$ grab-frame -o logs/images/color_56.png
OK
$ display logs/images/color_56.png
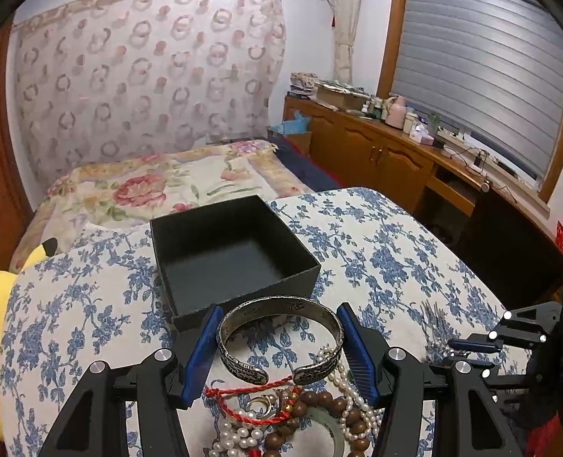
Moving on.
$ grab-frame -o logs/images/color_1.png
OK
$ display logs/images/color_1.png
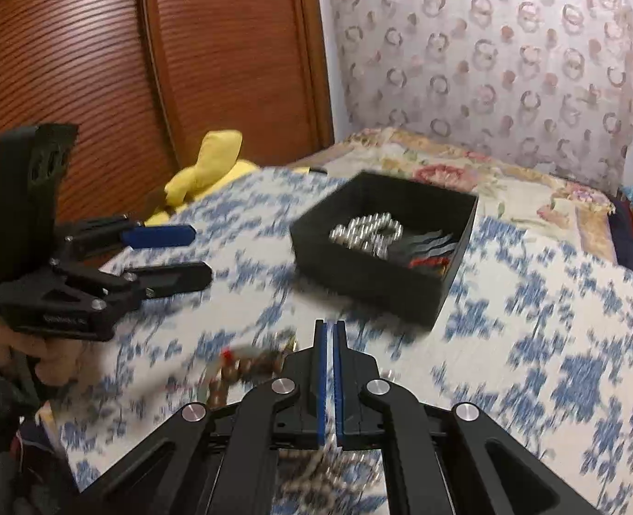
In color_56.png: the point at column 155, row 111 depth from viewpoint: 60.6 in
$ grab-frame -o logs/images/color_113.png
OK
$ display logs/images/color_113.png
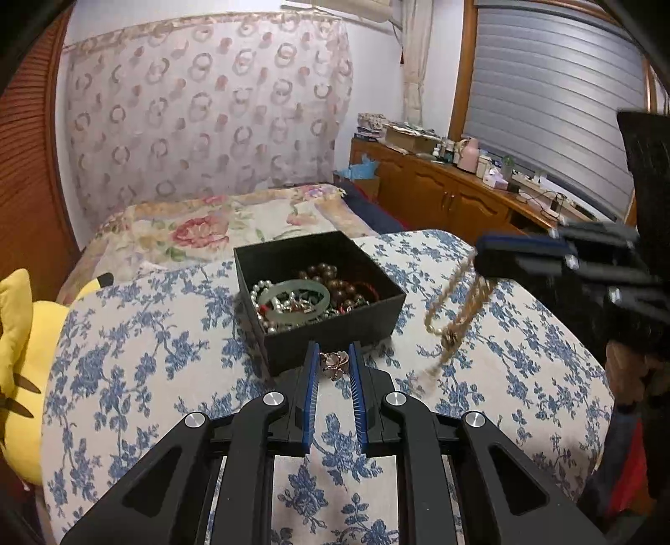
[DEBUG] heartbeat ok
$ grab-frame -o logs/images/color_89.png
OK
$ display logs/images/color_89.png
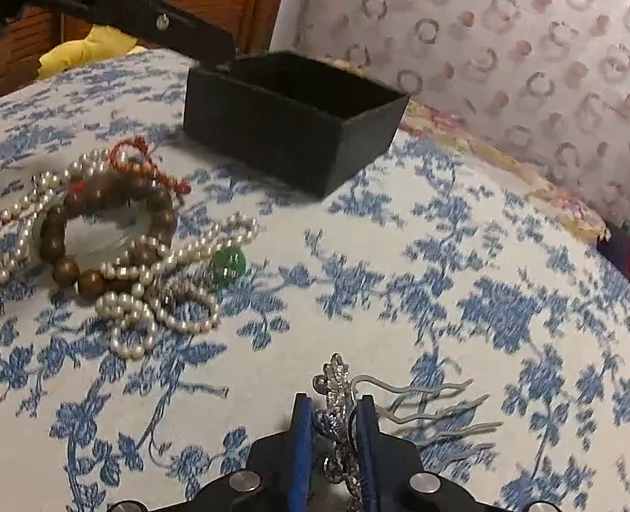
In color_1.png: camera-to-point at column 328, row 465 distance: 5.1 in
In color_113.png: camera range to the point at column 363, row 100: 73.3 in
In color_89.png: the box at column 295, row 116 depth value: 8.7 in
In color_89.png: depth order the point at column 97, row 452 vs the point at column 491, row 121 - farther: the point at column 491, row 121
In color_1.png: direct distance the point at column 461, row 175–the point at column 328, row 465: 44.8 in
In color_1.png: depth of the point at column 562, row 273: 8.3 in
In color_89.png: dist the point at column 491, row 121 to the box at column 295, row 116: 78.4 in
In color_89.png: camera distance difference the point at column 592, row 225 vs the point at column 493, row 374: 34.6 in
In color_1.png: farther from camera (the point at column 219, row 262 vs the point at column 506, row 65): the point at column 506, row 65
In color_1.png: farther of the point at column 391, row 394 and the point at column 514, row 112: the point at column 514, row 112
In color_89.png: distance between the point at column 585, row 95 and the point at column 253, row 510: 85.3 in
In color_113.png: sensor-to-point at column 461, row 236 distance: 54.4 in
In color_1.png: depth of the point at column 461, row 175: 39.6 in
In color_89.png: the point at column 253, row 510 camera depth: 2.6 in
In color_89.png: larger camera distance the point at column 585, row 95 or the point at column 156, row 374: the point at column 585, row 95
